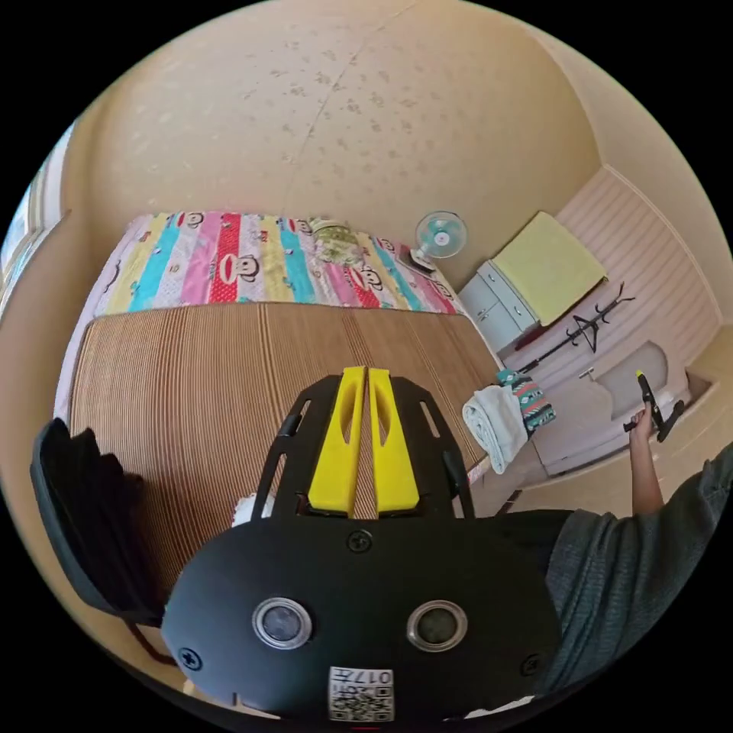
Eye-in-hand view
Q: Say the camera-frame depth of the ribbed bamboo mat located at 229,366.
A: 52.9 cm
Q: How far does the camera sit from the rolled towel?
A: 75.6 cm
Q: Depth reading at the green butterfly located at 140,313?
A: not in view
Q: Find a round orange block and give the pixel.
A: round orange block not visible
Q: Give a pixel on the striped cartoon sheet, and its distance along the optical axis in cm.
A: 252,263, 76.4 cm
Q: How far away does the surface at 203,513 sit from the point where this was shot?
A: 32.8 cm
